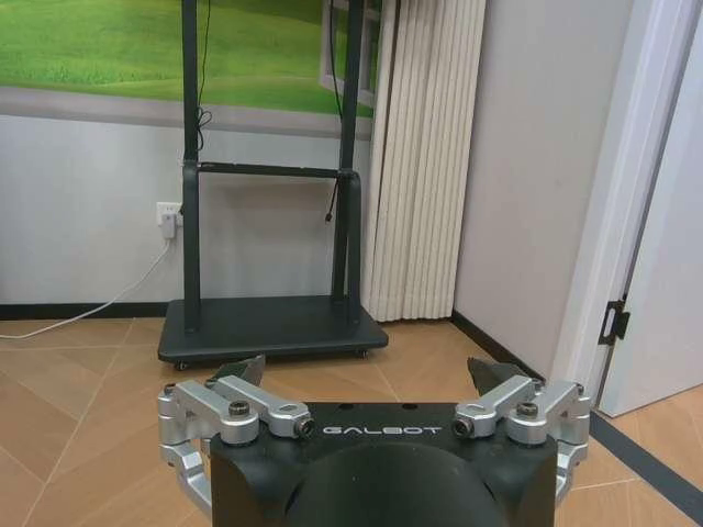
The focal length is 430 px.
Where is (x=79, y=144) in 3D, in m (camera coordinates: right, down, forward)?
(-0.874, -0.401, 1.397)

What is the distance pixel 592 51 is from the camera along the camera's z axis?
3.535ft

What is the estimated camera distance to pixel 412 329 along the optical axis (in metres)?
1.667

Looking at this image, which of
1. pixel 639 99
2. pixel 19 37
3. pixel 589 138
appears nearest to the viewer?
pixel 639 99

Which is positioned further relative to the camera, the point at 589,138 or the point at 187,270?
the point at 187,270

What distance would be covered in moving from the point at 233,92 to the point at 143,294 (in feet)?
2.612

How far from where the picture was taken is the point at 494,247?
1.488m

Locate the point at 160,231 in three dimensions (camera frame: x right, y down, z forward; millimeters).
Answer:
(-663, -127, 1532)

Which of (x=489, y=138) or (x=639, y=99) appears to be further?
(x=489, y=138)

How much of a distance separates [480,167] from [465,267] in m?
0.381

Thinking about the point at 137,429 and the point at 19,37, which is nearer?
the point at 137,429

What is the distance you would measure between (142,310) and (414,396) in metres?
1.040

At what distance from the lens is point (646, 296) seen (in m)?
1.114

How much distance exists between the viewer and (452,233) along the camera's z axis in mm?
1642

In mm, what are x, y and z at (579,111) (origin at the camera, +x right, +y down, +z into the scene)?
(612, -409, 1122)

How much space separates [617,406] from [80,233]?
1.765 metres

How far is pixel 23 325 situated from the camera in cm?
145.2

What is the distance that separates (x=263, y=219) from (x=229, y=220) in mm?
124

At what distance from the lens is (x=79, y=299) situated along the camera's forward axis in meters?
1.529

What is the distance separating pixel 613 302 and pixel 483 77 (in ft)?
2.915

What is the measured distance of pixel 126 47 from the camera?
1355mm

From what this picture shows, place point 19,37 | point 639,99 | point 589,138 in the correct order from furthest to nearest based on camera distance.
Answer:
point 19,37 → point 589,138 → point 639,99

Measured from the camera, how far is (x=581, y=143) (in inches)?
43.90
